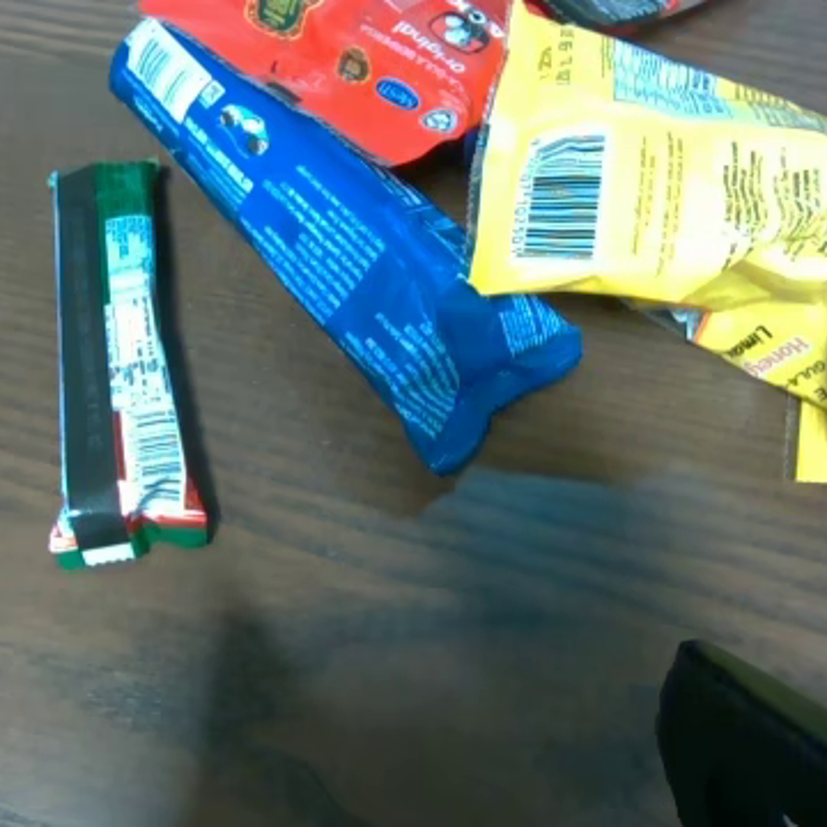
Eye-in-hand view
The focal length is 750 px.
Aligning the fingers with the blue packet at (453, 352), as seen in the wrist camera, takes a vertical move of 0.5 centimeters up.
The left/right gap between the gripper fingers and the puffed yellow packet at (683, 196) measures 9.0 centimeters to the right.
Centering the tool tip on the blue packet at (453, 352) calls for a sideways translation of 3.6 centimeters to the right.
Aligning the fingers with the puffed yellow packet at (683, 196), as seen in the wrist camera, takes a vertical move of 4.1 centimeters up.
